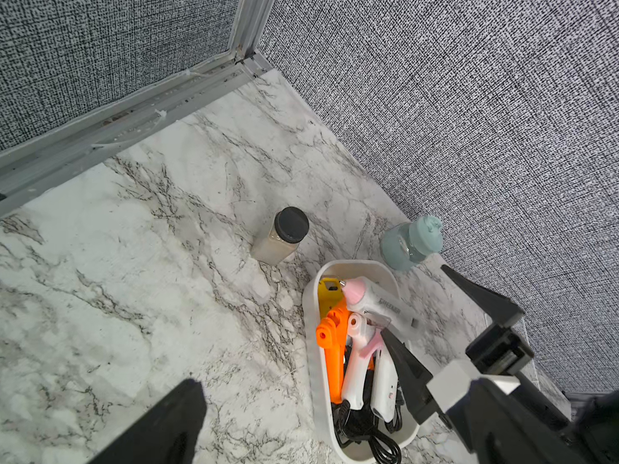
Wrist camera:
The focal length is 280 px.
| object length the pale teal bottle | 113mm |
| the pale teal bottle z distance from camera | 504mm |
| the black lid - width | 43mm |
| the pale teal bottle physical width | 72mm |
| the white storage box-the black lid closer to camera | the black lid |
